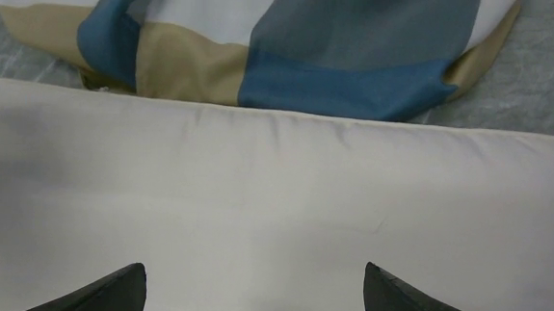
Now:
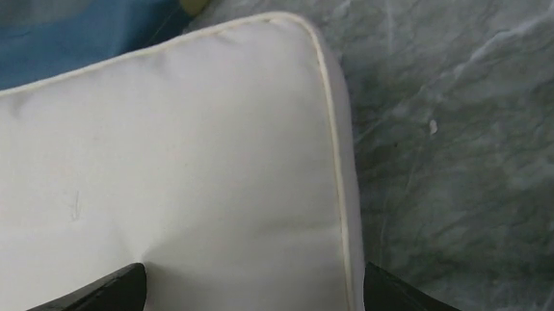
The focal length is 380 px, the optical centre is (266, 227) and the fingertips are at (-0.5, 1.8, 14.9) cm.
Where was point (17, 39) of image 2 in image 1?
[301, 73]
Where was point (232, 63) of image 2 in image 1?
[537, 165]
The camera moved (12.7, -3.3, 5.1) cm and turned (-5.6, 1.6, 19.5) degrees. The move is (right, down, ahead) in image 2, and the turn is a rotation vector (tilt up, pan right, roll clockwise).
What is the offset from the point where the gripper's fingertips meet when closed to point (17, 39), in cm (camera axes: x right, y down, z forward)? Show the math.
Match in image 1: (301, 73)
Lens distortion: small
Corrected for the turn = (301, 73) rotated by (5.6, -1.6, -19.5) degrees = (230, 27)
Shift in x = 230 - 17 = 213 px
Pixels from centre = 230 - 266 = -36 px
Depth = (focal length * move right - pixels from centre * move ahead) / shift = (380 * 12.7 - (-36) * 5.1) / 213 = (4826 - (-183.6)) / 213 = 5009.6 / 213 = 23.5 cm
Right of the camera ~ -15.6 cm
Down from the camera ~ -11.8 cm
From the fingertips = (right, down, depth) - fingertips = (-15.6, -11.8, 23.5) - (-0.5, 1.8, 14.9) = (-15.1, -13.6, 8.6) cm
Would closing now pinch that exact spot? no
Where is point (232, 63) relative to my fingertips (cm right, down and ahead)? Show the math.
Match in image 1: (537, 165)
Lens distortion: small
Corrected for the turn = (537, 165) rotated by (5.6, -1.6, -19.5) degrees = (487, 41)
Shift in x = 487 - 232 = 255 px
Pixels from centre = 487 - 266 = 221 px
Depth = (focal length * move right - pixels from centre * move ahead) / shift = (380 * 12.7 - 221 * 5.1) / 255 = (4826 - 1127.1) / 255 = 3698.9 / 255 = 14.5 cm
Right of the camera = (x - centre x) * depth / focal length = (232 - 266) * 14.5 / 380 = -1.3 cm
Down from the camera = (y - centre y) * depth / focal length = (63 - 227) * 14.5 / 380 = -6.3 cm
From the fingertips = (right, down, depth) - fingertips = (-1.3, -6.3, 14.5) - (-0.5, 1.8, 14.9) = (-0.8, -8.1, -0.4) cm
Would closing now pinch that exact spot? no
